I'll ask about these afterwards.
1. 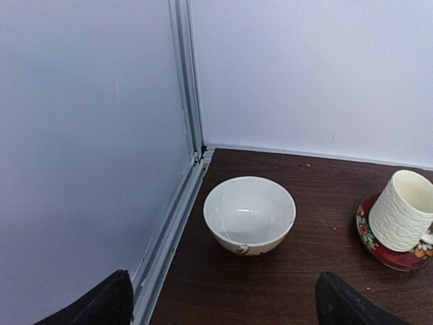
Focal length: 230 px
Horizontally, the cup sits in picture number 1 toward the right.
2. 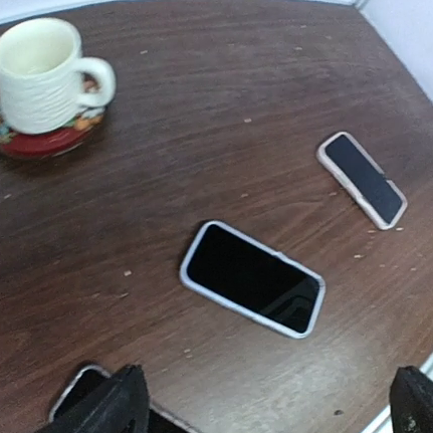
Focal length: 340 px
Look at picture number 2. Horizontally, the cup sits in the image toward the left.
